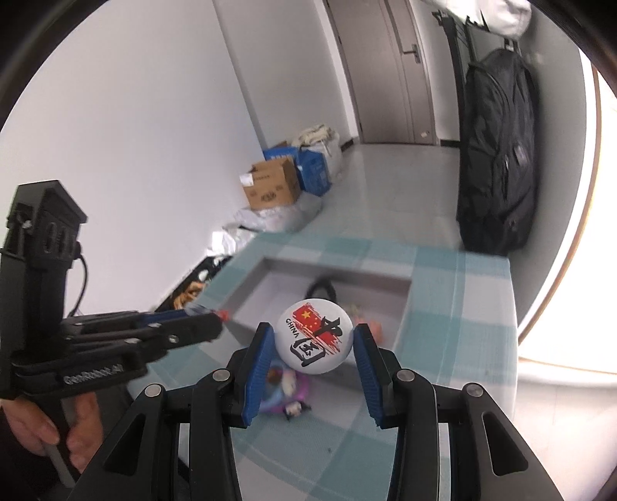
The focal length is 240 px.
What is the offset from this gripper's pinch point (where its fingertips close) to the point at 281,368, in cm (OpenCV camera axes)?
(-3.4, 6.5, 9.4)

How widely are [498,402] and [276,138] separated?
66.23 inches

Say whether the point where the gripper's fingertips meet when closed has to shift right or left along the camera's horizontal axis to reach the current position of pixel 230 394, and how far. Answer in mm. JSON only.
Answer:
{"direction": "left", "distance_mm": 30}

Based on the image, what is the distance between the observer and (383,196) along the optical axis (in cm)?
132.9

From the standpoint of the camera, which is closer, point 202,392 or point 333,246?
point 202,392

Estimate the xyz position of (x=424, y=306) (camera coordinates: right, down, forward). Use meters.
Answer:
(0.125, 0.044, 0.248)

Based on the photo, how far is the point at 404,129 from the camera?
200.0 cm

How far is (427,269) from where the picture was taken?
28.8cm

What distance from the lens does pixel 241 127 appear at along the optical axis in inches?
44.78

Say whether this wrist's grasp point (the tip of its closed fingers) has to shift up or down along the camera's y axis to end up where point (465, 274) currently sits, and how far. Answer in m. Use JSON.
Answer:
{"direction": "up", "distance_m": 0.028}

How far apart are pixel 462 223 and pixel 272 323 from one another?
0.47 m

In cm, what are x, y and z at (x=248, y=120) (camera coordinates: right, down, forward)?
(-38.6, -86.4, 115.9)

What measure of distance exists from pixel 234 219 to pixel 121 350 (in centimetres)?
127.6

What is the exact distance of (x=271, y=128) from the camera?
136.1 cm

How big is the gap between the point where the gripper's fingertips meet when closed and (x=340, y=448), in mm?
121

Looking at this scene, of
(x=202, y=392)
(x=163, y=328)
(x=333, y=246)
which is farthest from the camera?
(x=333, y=246)

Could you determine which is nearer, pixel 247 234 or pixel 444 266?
pixel 444 266

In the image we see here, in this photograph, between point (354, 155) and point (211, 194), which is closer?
point (211, 194)

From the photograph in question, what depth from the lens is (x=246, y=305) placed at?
0.892 feet

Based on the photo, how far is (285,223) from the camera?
115.0 centimetres

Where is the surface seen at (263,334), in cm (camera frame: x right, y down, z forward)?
(-2.3, 3.1, 10.5)

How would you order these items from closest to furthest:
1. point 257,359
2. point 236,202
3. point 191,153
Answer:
1. point 257,359
2. point 191,153
3. point 236,202

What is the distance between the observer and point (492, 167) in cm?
30.3

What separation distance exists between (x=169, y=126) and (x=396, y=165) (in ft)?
5.22

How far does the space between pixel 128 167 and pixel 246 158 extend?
68.6cm

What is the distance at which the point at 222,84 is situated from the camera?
931 millimetres

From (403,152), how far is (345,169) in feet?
2.09
